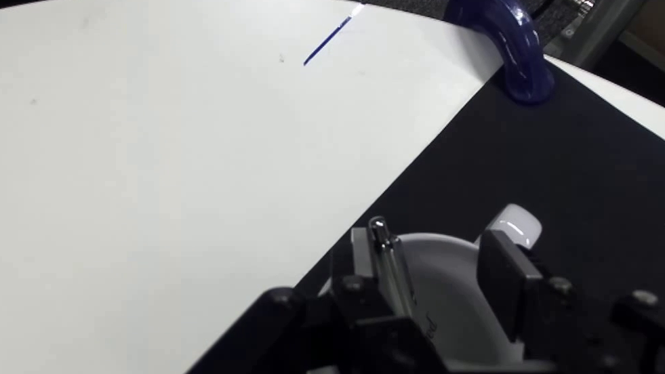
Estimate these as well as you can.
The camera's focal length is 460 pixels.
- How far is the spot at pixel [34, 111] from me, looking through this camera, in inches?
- Roughly 13.0 inches
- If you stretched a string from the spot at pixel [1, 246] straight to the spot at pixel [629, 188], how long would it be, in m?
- Roughly 0.390 metres
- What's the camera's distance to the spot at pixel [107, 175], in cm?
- Roughly 30.8 centimetres
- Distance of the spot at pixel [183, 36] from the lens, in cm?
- Roughly 34.1 centimetres
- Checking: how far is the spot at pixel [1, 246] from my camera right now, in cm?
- Roughly 29.8 centimetres
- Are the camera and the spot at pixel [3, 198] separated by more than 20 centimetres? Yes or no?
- Yes
